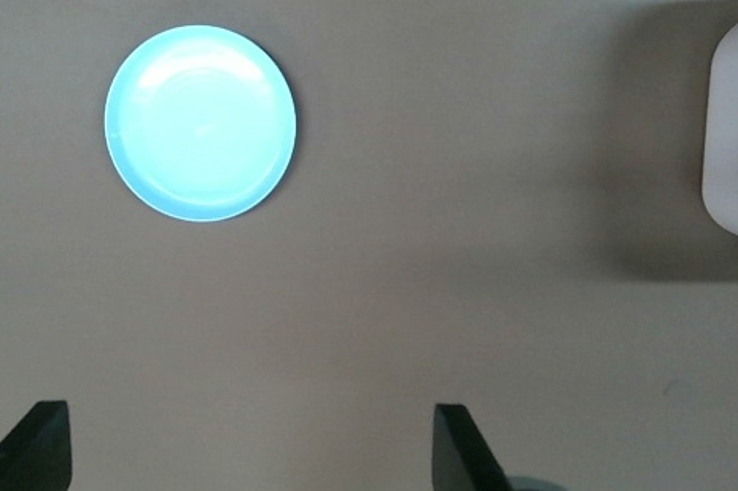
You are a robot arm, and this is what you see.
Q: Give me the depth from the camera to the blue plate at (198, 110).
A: The camera is 23.4 in from the blue plate at (198, 110).
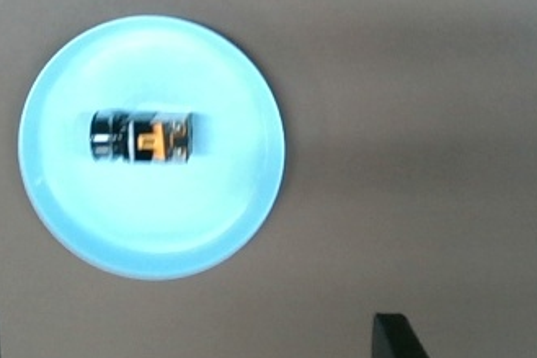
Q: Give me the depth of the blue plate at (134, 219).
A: The camera is 18.3 in from the blue plate at (134, 219).
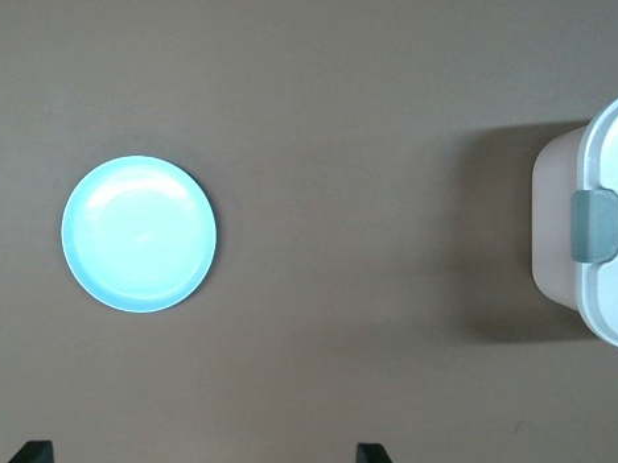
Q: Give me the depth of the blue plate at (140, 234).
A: The camera is 24.4 in from the blue plate at (140, 234).
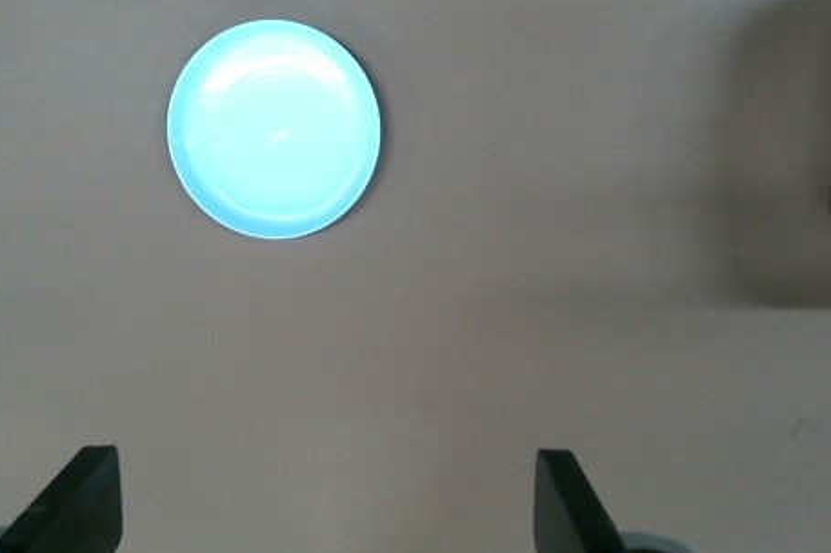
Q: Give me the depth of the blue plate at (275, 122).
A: The camera is 24.1 in from the blue plate at (275, 122).
